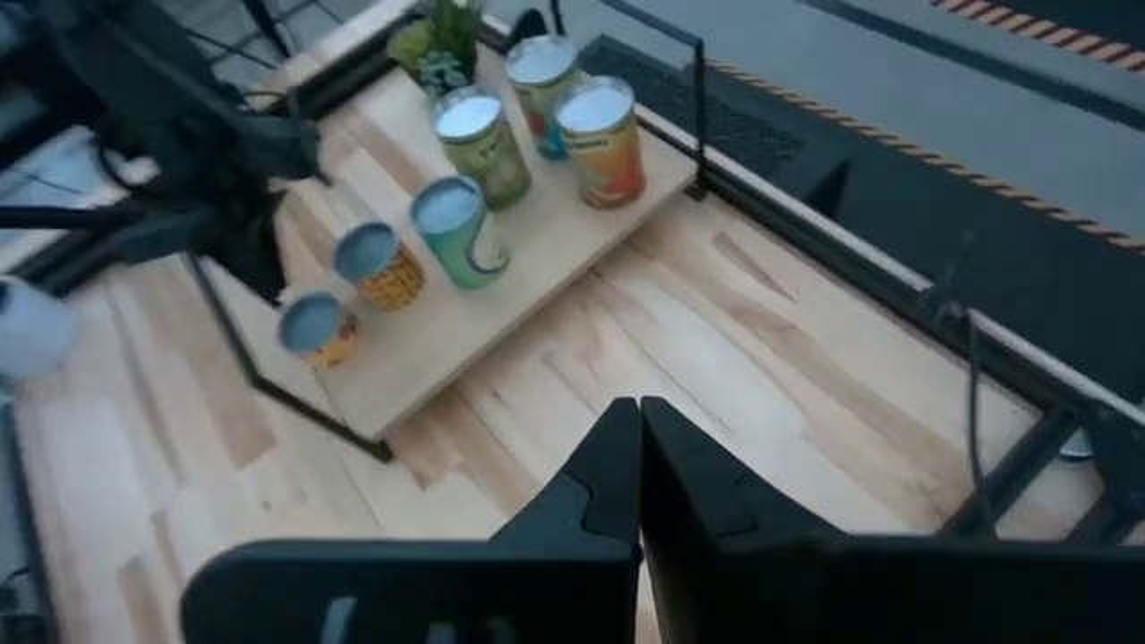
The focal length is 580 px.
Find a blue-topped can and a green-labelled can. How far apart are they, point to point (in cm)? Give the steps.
Blue-topped can: pixel (542, 70), depth ≈ 53.1 cm
Green-labelled can: pixel (455, 224), depth ≈ 48.8 cm
Offset across the image ≈ 16.5 cm
Depth offset = 53.1 - 48.8 = 4.3 cm
Total distance = √(offset across the image² + depth offset²) = √(16.5² + 4.3²) = 17.1 cm
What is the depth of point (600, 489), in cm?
7.0
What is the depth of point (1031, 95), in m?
1.64
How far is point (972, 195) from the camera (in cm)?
149.9
